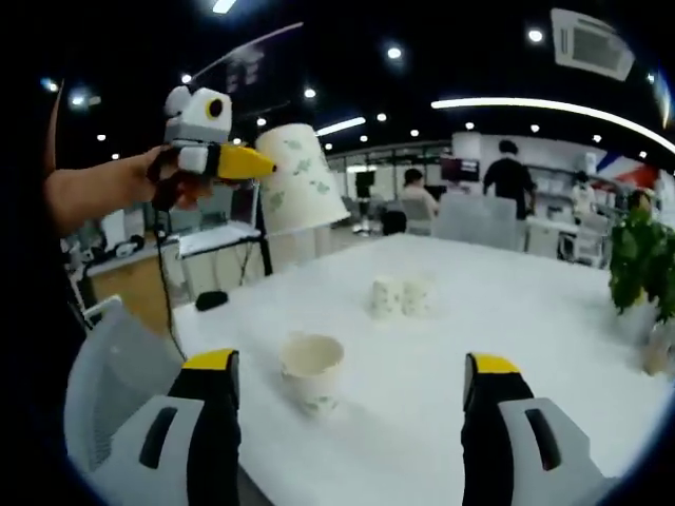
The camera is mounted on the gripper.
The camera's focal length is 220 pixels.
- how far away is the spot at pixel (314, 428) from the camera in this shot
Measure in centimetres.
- 20.9cm.
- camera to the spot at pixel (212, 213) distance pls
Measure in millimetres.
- 5077mm.
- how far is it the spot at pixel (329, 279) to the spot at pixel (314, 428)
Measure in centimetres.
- 47.7cm.
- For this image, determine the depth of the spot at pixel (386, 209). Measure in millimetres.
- 5094mm.
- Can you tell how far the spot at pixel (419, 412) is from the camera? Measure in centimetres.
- 22.3cm.
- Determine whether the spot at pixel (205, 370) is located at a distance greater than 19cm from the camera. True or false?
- False.
